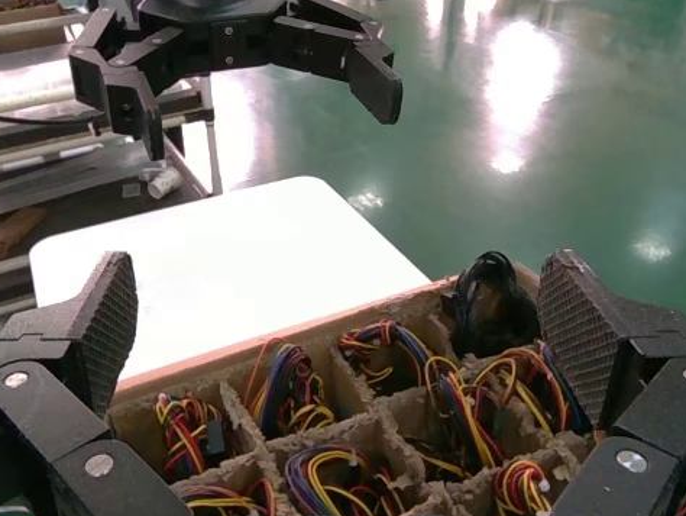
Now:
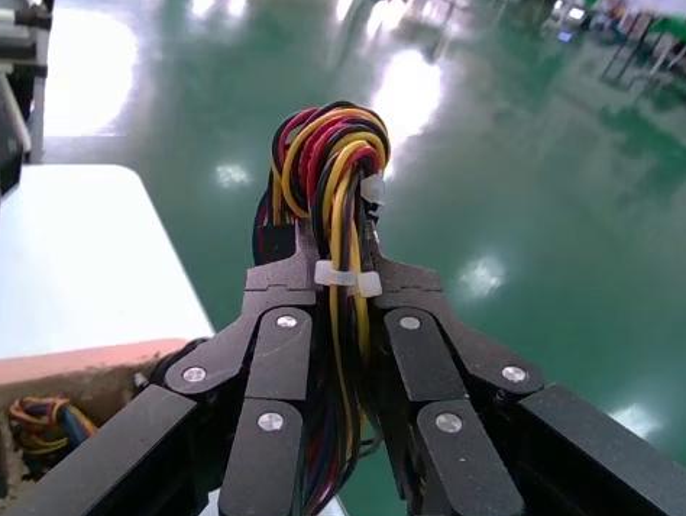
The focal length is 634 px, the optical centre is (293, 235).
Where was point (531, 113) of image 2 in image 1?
[670, 48]
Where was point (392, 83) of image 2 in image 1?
[506, 58]
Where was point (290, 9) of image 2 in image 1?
[386, 22]
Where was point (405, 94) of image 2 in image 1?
[528, 66]
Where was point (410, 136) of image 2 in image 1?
[544, 103]
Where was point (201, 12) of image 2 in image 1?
hidden
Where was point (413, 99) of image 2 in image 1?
[536, 68]
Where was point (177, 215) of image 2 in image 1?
hidden
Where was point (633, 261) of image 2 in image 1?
out of view
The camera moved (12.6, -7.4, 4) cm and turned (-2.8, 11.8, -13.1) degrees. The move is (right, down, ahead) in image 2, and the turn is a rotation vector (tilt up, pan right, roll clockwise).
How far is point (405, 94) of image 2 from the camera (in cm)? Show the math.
Same point in image 1: (528, 66)
Lens distortion: small
With the camera's turn undone = (528, 66) rotated by (2.8, -11.8, 13.1) degrees = (425, 84)
Shift in x = 425 - 405 = 20 px
Pixels from centre = 425 - 293 = 132 px
Depth = (focal length * move right - pixels from centre * move ahead) / shift = (634 * 12.6 - 132 * 4) / 20 = (7988.4 - 528) / 20 = 7460.4 / 20 = 373.0 cm
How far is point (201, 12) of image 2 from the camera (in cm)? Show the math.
Same point in image 1: hidden, so can't triangulate
Depth by eye: about 398.7 cm
